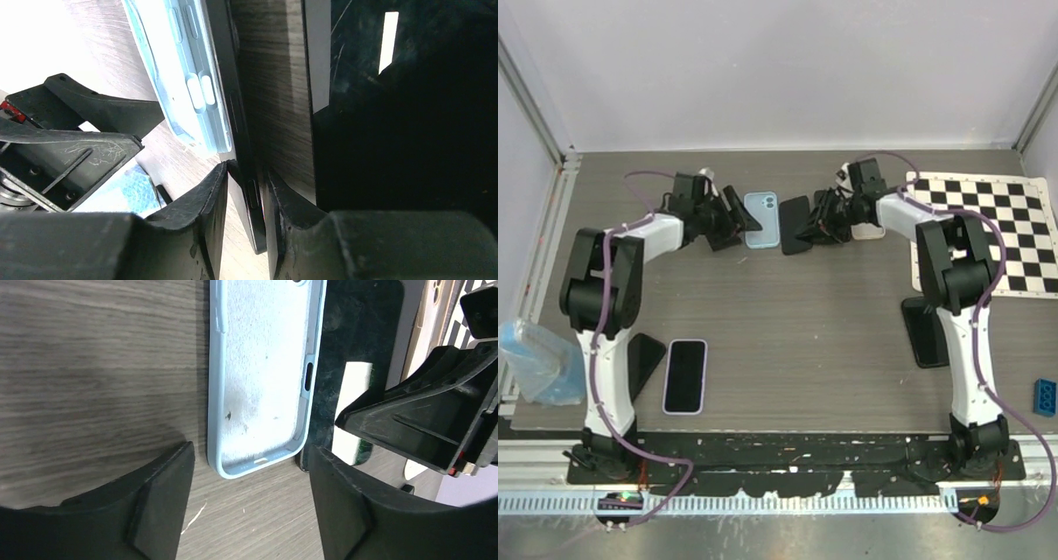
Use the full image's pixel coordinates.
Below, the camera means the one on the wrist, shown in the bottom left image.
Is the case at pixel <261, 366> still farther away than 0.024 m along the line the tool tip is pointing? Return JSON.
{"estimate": true}

